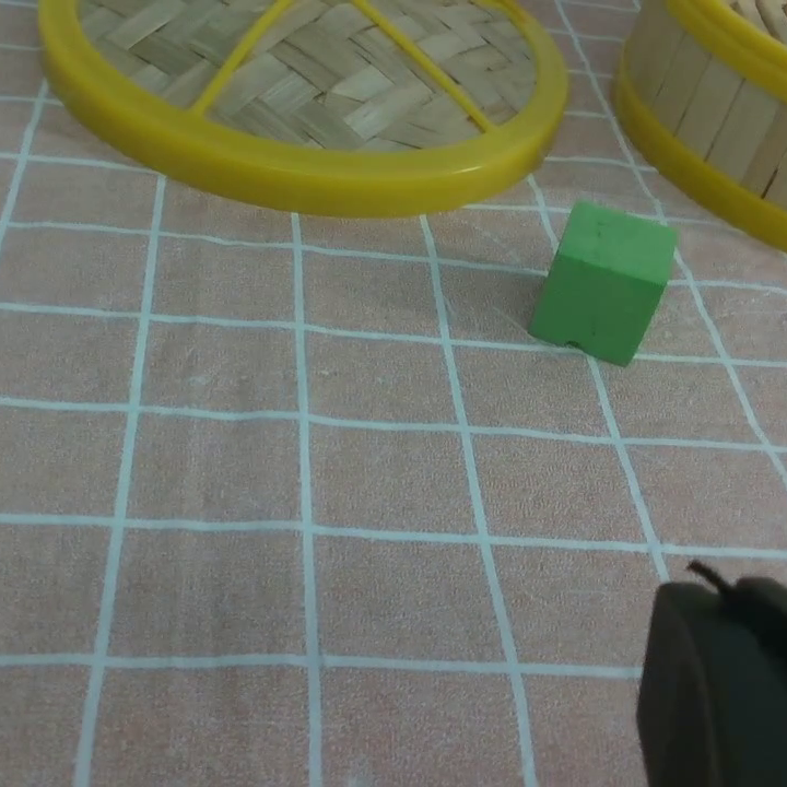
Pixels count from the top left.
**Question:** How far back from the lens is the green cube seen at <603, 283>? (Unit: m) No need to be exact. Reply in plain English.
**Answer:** The depth of the green cube seen at <603, 283> is 0.31 m.

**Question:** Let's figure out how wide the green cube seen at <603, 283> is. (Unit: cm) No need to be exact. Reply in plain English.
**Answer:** A gripper closing on the green cube seen at <603, 283> needs an opening of about 4 cm.

